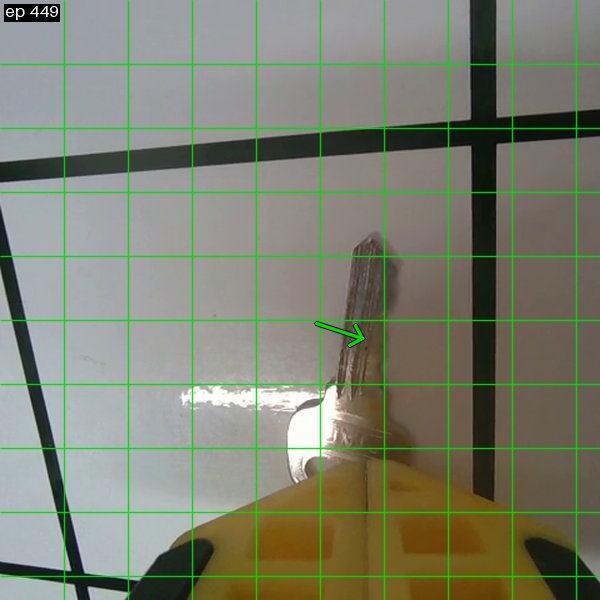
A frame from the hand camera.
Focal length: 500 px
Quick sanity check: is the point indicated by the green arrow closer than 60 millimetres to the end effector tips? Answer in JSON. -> {"answer": true}
